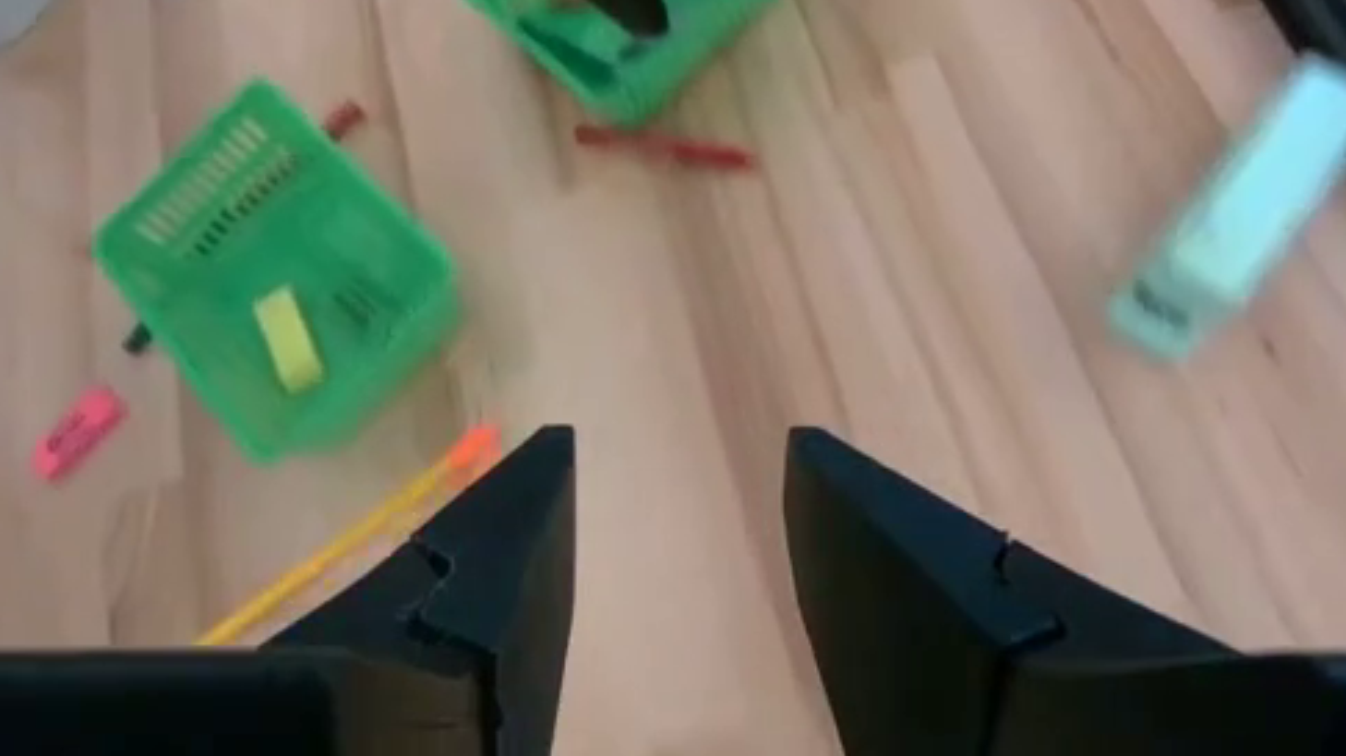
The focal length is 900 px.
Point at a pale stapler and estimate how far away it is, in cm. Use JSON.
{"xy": [1247, 214], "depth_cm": 31.1}
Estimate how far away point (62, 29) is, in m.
0.54
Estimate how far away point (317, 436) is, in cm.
38.4
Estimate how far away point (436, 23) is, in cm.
47.9
